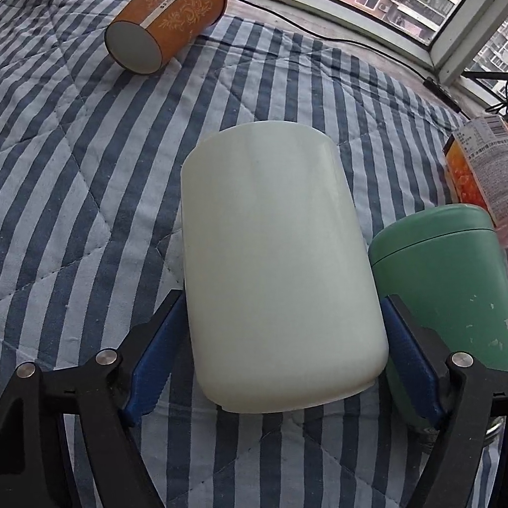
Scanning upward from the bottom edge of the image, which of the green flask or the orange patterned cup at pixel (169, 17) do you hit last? The orange patterned cup.
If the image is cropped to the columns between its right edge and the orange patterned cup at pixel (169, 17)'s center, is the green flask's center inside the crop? Yes.
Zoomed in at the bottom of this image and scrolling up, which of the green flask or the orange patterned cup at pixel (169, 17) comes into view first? The green flask.
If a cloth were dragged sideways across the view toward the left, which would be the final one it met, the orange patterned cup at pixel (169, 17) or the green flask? The orange patterned cup.
